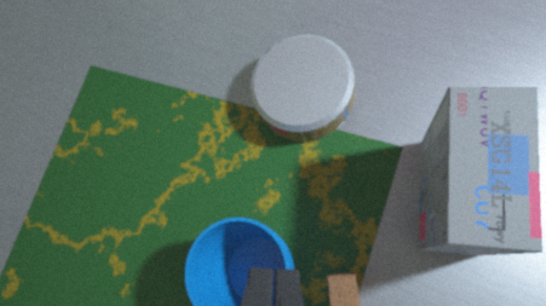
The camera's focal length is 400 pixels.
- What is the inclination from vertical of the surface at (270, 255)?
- 90 degrees
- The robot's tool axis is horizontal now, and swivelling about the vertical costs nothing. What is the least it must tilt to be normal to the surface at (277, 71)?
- 90 degrees
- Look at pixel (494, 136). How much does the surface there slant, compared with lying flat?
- 0 degrees
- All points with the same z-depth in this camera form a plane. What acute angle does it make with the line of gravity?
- 71 degrees
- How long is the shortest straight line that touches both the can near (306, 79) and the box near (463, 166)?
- 0.062 metres
